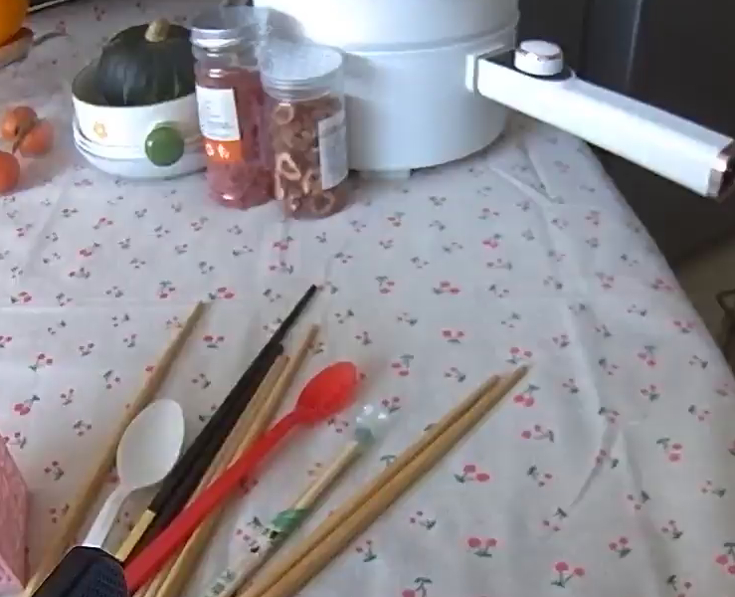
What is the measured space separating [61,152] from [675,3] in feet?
2.12

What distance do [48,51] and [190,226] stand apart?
24.8cm

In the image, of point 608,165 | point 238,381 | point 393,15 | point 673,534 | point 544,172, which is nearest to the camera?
point 673,534

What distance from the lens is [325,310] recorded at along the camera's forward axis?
0.48 metres

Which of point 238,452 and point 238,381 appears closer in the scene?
point 238,452

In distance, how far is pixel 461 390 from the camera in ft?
1.37

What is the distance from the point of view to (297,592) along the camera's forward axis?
0.32 metres

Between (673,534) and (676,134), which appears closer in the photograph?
(673,534)

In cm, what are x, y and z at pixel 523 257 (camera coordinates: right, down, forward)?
(11.2, -3.0, 51.7)

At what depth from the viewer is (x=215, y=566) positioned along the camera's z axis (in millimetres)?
331

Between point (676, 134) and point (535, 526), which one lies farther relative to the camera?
point (676, 134)

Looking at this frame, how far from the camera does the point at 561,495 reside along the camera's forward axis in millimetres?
355

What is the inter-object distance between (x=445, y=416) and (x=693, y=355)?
0.17 metres

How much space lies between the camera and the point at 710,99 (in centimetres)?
82.3

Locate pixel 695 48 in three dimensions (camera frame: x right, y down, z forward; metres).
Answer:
(0.371, -0.293, 0.748)

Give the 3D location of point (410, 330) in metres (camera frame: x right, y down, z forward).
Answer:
(0.027, 0.020, 0.460)

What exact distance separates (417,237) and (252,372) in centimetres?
17.5

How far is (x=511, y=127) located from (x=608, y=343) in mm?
293

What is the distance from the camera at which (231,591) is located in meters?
0.32

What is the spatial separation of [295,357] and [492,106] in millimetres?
288

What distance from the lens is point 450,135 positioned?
0.58 meters

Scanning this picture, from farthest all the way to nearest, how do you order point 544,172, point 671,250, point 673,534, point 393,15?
point 671,250 > point 544,172 > point 393,15 > point 673,534

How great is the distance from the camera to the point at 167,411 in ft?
1.30
